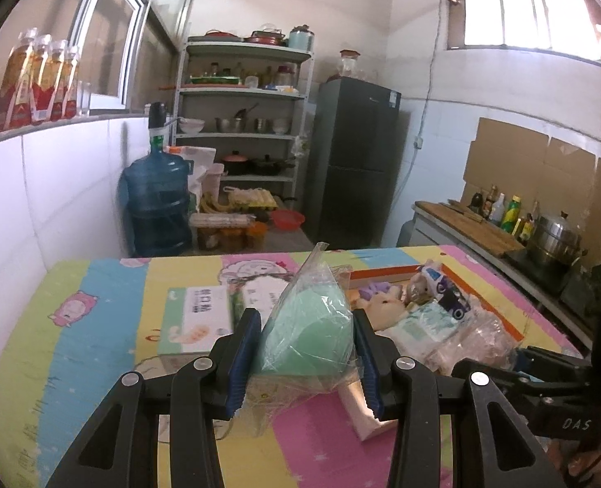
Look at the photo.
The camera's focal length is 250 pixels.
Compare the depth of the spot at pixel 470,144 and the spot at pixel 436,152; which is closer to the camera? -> The spot at pixel 470,144
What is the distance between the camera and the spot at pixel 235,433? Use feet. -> 0.6 ft
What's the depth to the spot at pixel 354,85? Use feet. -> 5.3 ft
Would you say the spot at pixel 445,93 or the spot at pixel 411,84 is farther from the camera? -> The spot at pixel 411,84
